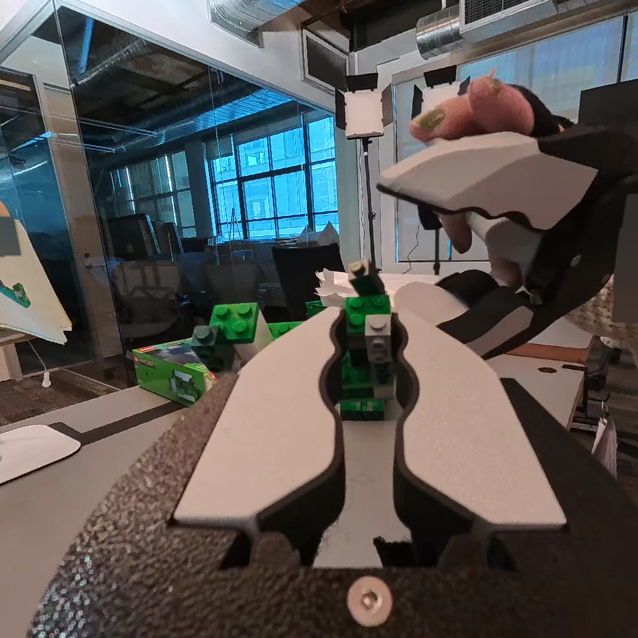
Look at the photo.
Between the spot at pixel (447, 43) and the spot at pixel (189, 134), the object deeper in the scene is the spot at pixel (189, 134).
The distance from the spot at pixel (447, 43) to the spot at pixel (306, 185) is 7.5 feet.
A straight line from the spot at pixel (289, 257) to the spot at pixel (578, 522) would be 5.6 feet long.
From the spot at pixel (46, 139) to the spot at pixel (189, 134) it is 6.1 feet.
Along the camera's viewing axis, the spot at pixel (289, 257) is 5.7 feet out.
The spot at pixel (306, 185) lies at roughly 16.7 feet from the camera.
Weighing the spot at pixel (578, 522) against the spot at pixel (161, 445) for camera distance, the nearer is the spot at pixel (578, 522).
